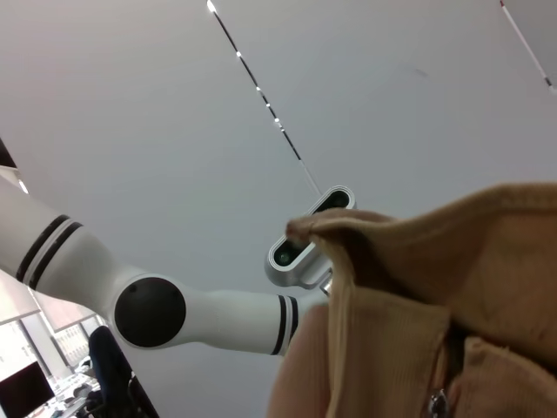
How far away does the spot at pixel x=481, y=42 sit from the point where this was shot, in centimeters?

Somewhere near 86.9 centimeters.

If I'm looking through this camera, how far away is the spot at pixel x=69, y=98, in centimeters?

83.4 centimeters, roughly.

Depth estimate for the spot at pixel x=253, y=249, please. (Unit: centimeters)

85.0 centimeters, roughly.

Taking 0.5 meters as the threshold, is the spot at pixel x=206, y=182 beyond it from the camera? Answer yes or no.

yes

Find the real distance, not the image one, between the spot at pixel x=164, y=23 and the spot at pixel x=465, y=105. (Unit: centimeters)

~50.2 centimeters

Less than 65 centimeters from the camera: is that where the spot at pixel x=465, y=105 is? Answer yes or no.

no

